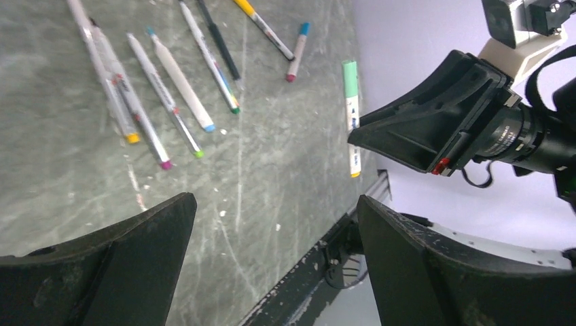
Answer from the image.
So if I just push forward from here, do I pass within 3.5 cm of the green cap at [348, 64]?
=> no
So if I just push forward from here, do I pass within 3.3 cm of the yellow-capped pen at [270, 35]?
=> no
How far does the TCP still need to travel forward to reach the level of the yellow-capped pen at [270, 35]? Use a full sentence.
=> Along where the gripper points, the separation between its tips and the yellow-capped pen at [270, 35] is 0.322 m.
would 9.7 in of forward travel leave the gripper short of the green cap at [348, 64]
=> no
